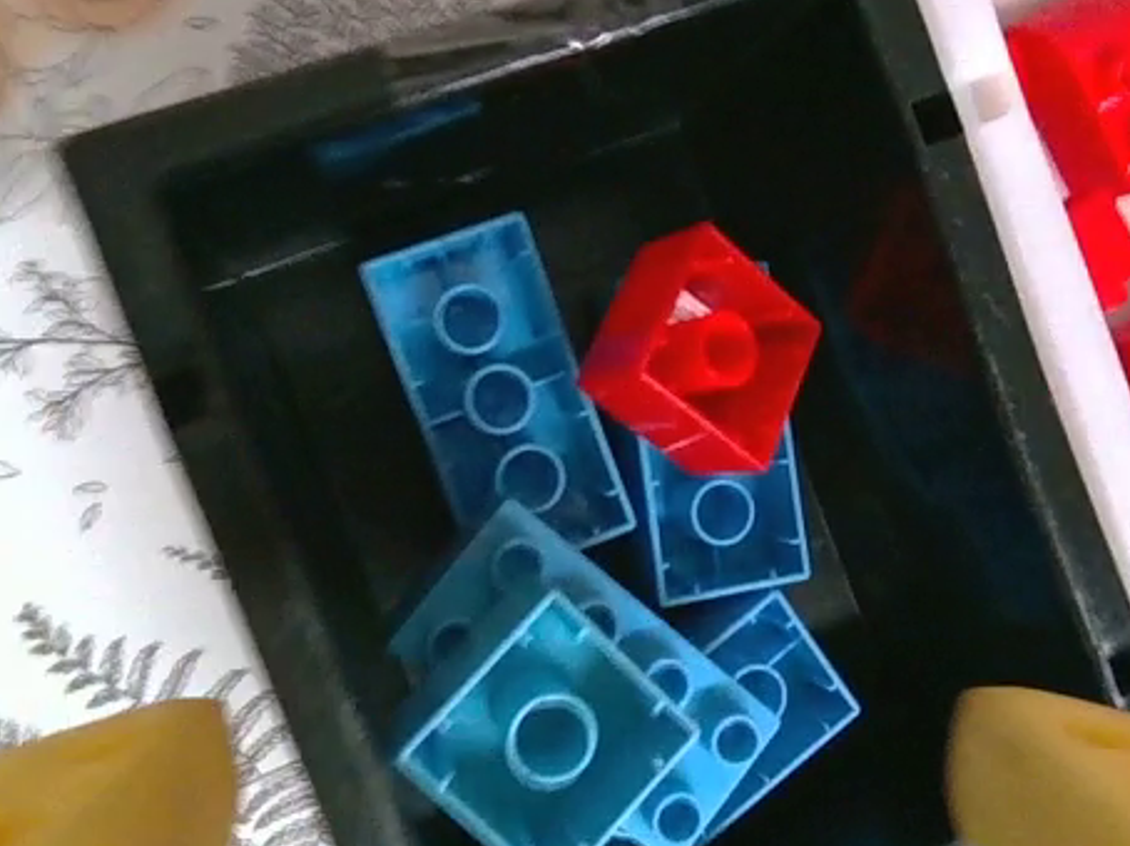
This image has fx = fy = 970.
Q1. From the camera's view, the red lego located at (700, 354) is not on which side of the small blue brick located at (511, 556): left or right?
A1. left

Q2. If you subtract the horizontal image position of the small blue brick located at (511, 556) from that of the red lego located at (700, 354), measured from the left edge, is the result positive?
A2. yes

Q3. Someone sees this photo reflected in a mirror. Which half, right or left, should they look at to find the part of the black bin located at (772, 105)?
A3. left

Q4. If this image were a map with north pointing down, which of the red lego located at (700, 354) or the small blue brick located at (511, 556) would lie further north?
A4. the small blue brick

